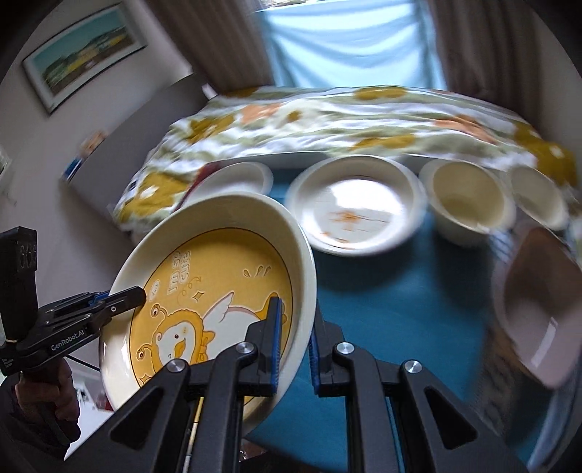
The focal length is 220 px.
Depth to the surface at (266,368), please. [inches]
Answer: 2.8 in.
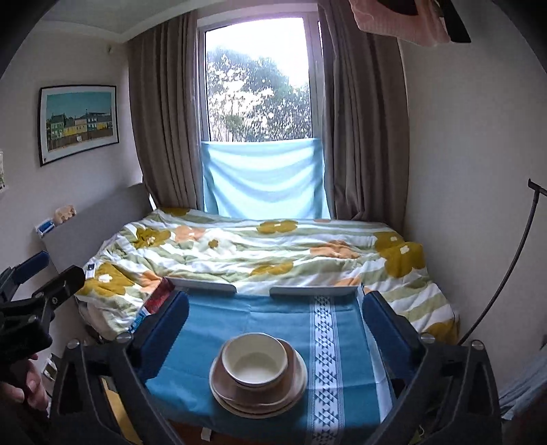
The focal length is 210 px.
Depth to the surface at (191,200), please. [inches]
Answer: 66.2 in.
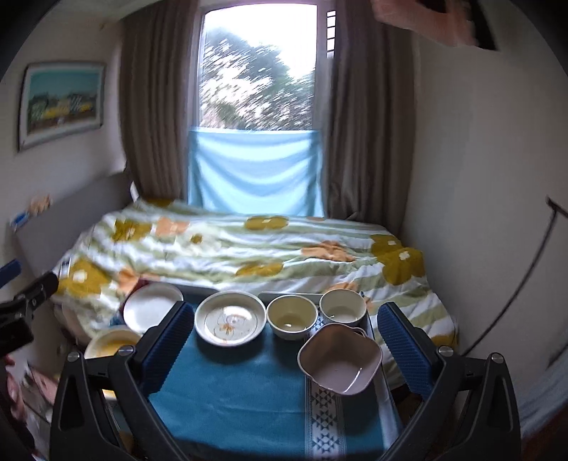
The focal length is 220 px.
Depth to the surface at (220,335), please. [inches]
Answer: 18.2 in.
